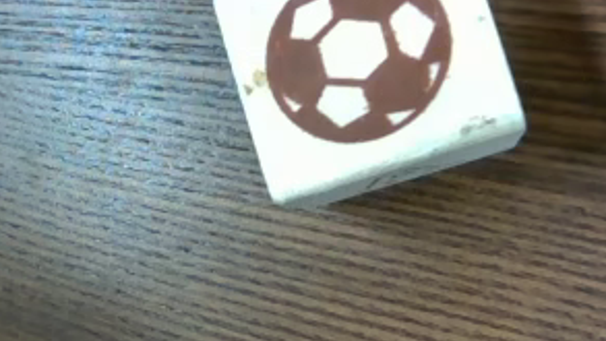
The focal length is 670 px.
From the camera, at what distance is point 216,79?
11.8 centimetres

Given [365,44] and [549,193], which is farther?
[549,193]

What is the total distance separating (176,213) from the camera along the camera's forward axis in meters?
0.119

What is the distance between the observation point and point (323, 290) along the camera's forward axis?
0.113 meters

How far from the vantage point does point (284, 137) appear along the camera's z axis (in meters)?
0.084

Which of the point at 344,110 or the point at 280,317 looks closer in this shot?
the point at 344,110

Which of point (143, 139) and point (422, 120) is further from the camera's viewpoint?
point (143, 139)

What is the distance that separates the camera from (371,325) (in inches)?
4.37

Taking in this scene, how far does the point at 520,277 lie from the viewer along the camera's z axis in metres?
0.106

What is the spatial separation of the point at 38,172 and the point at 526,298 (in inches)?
3.50

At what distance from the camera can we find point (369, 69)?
0.268 feet

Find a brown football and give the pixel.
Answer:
(371, 50)

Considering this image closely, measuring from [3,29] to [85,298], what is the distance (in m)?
0.057

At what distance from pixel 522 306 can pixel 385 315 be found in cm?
2.0

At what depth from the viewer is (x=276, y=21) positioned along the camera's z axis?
0.277ft

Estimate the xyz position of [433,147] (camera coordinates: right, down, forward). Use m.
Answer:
(0.014, -0.002, 0.080)

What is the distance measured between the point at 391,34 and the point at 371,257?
0.042 metres

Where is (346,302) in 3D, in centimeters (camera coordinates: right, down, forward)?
(0.7, 2.2, 11.2)
